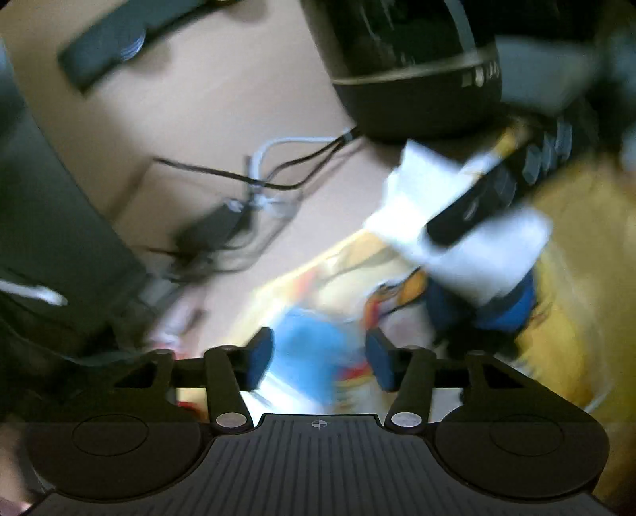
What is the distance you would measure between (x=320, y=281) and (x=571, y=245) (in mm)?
235

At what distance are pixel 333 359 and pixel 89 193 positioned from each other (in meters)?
0.376

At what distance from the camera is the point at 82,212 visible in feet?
0.684

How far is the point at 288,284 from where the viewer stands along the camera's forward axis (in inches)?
11.44

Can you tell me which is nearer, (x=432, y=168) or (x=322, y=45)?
(x=432, y=168)

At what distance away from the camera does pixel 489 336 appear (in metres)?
0.162

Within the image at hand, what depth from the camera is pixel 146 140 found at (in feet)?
1.077

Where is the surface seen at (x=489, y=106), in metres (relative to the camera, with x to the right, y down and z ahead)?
(0.187, -0.169, 0.254)

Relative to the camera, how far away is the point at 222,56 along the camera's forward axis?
0.320 metres

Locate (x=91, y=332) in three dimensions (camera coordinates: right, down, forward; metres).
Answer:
(-0.292, 0.091, 0.294)

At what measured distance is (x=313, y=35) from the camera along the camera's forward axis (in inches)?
9.88

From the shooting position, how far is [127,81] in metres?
0.274

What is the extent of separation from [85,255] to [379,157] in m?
0.379

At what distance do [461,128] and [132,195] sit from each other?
1.385ft

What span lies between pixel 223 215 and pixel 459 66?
0.335 m

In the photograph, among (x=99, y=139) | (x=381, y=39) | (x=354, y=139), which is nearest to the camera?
(x=381, y=39)

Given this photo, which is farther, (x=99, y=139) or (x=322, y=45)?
(x=99, y=139)

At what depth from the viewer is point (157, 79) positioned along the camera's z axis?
295 mm

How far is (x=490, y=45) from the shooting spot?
20.8cm

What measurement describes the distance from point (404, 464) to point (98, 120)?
1.452ft

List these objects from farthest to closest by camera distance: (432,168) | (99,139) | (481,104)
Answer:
(99,139) → (481,104) → (432,168)

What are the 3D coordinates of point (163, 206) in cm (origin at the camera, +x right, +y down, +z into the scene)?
(-22.4, -8.0, 38.4)

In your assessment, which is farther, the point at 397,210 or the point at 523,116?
the point at 523,116
